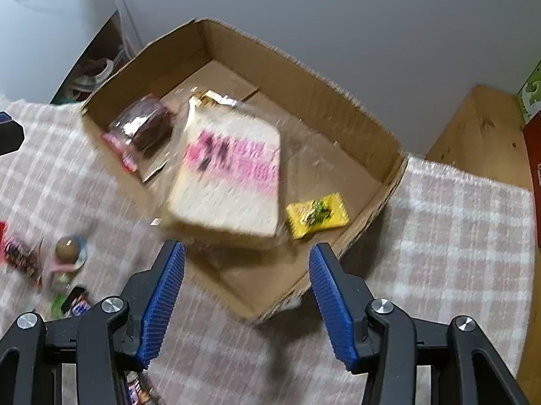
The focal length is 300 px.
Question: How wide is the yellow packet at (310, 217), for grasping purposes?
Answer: 1.0 inches

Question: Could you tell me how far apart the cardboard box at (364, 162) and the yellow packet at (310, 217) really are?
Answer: 2.8 inches

